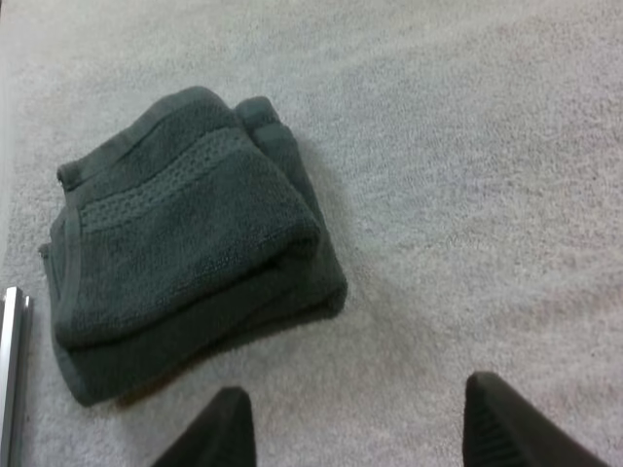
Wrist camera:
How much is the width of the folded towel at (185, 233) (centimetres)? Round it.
16

